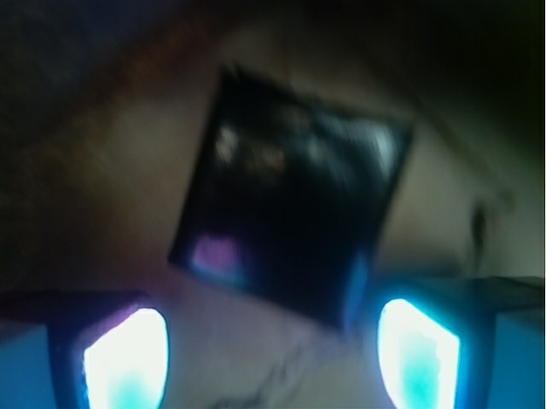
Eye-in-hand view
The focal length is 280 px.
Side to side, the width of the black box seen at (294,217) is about 0.06 m.
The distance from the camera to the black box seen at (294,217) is 0.08 m.
